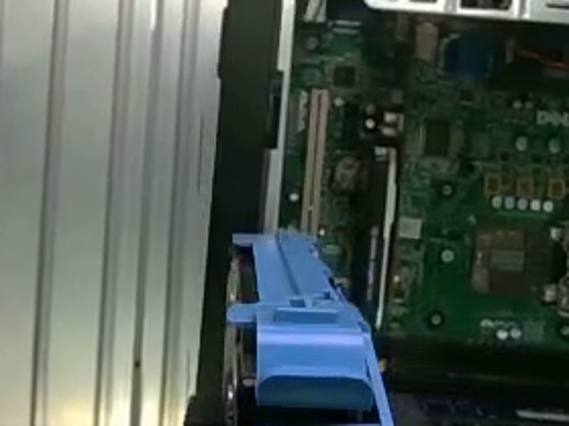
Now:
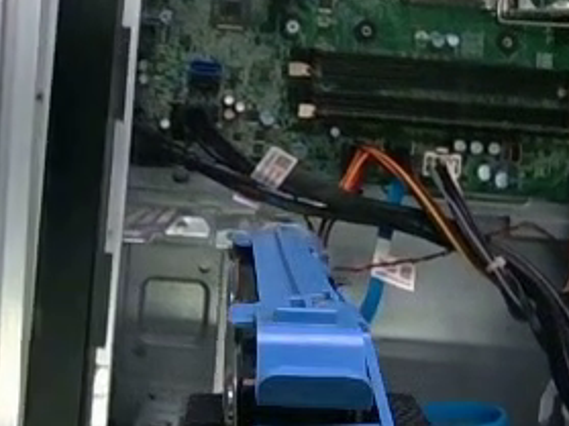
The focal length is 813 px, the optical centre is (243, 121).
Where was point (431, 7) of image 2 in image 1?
[496, 298]
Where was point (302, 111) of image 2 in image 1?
hidden
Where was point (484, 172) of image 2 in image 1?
out of view
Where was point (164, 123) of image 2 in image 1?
hidden
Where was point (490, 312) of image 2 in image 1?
out of view
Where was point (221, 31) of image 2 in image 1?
hidden
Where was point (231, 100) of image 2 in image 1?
hidden
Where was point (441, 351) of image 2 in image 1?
out of view
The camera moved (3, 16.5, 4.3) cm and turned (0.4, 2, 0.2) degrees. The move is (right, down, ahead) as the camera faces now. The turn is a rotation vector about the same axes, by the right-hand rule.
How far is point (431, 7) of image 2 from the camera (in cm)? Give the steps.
In image 1: (496, 298)
Lens distortion: small
With the camera's turn undone = (496, 298) rotated by (-0.4, -2, -0.2) degrees = (466, 301)
Shift in y = 301 - 7 = 294 px
Pixels from centre = 301 - 121 = 180 px
Depth = (focal length * move down - pixels from centre * move ahead) / shift = (813 * 16.5 - 180 * 4.3) / 294 = (13414.5 - 774) / 294 = 12640.5 / 294 = 43.0 cm
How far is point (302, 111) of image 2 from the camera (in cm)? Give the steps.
In image 1: hidden, so can't triangulate
Depth by eye ≈ 40.1 cm
